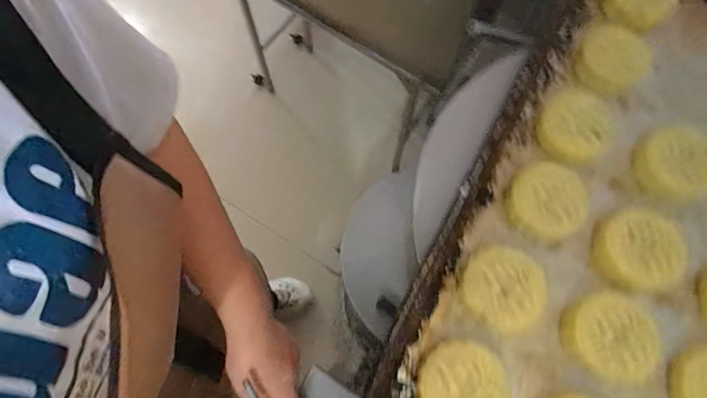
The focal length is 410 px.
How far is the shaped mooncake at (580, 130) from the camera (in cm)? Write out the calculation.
Edges: (535, 126), (615, 126)
Actual size ≈ 7.6 cm
Apparent size = 615 - 535 = 80 px
Depth = focal length * actual size / apparent size = 410 * 7.6 / 80 = 39.0 cm
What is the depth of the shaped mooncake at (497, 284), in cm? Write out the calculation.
Edges: (457, 290), (547, 290)
Actual size ≈ 7.3 cm
Apparent size = 547 - 457 = 90 px
Depth = focal length * actual size / apparent size = 410 * 7.3 / 90 = 33.3 cm
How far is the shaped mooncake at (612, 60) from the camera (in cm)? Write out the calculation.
Edges: (581, 40), (646, 72)
Actual size ≈ 7.2 cm
Apparent size = sqrt((646 - 581)^2 + (72 - 40)^2) = 72 px
Depth = focal length * actual size / apparent size = 410 * 7.2 / 72 = 41.0 cm
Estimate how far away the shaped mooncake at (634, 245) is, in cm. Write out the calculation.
Edges: (592, 250), (687, 250)
Actual size ≈ 8.1 cm
Apparent size = 687 - 592 = 95 px
Depth = focal length * actual size / apparent size = 410 * 8.1 / 95 = 35.0 cm
